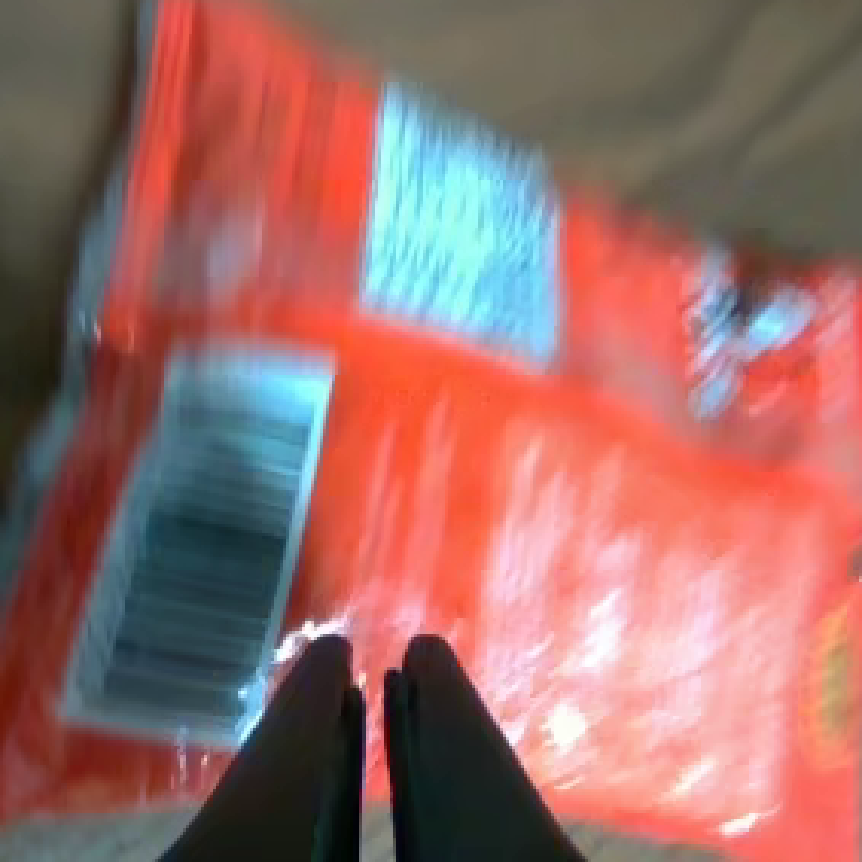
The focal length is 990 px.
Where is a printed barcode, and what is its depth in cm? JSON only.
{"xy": [199, 549], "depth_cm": 12.6}
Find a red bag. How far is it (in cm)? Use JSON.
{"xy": [513, 427], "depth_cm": 15.2}
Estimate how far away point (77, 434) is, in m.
0.13
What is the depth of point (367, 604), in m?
0.13
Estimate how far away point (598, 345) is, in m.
0.17
